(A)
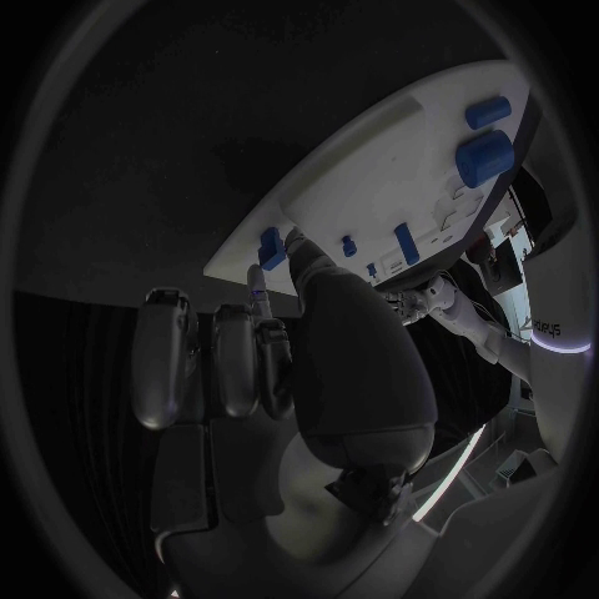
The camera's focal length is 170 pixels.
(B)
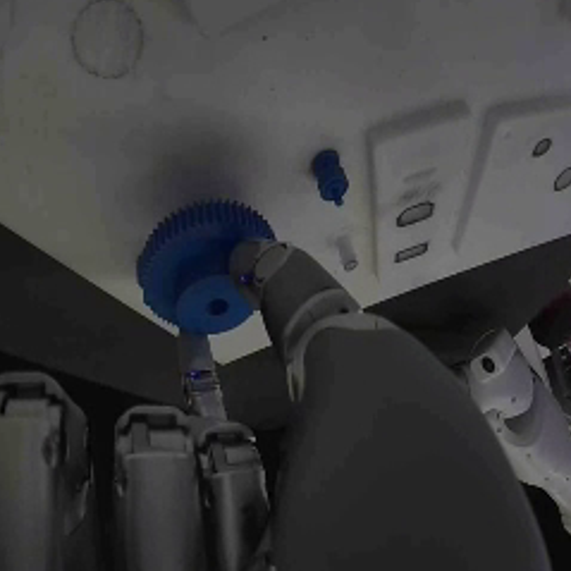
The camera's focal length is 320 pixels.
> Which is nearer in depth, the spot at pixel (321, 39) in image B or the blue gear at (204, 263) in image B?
The spot at pixel (321, 39) in image B.
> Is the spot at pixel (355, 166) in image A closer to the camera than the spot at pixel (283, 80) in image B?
Yes.
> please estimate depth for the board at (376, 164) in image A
About 91 mm.
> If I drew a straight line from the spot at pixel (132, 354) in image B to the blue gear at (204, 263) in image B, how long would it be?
About 153 mm.
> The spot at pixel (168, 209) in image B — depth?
About 152 mm.
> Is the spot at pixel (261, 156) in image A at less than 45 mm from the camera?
No.
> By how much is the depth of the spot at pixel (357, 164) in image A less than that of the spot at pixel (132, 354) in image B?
171 mm.
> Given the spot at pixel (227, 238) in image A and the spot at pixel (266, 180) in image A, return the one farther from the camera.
The spot at pixel (227, 238) in image A.
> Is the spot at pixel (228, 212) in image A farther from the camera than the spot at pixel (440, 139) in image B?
No.
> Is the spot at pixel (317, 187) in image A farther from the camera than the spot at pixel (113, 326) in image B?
No.
